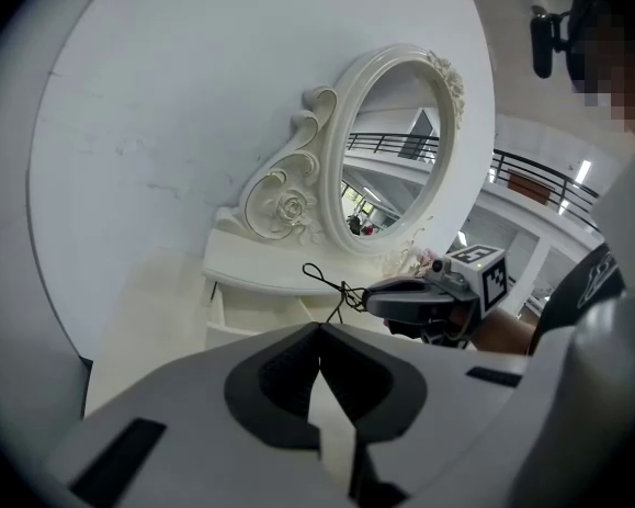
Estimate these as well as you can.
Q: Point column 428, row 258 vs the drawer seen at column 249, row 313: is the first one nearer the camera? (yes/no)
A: no
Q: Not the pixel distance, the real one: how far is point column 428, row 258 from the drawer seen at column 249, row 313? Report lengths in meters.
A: 0.721 meters
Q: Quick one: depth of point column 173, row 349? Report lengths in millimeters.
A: 154 millimeters
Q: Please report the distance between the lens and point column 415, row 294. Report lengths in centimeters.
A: 18.4 centimeters
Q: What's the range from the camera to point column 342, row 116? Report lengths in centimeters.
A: 24.7 centimeters
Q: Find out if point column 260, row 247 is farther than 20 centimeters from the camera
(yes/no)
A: yes
